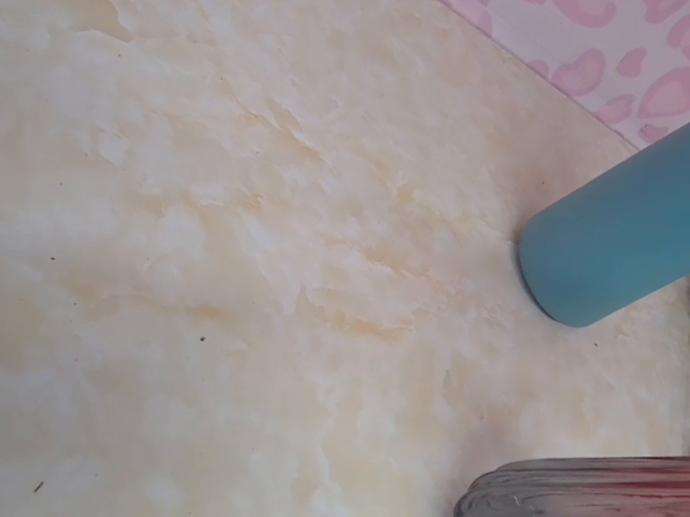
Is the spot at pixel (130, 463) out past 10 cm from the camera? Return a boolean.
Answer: True
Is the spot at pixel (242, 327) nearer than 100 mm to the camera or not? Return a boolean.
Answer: False
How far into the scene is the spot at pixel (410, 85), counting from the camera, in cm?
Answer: ~46.5 cm.
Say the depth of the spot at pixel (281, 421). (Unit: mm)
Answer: ~277 mm.
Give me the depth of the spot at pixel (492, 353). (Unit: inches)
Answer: ~15.0 in.
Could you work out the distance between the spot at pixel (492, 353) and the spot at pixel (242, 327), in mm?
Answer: ~187 mm.
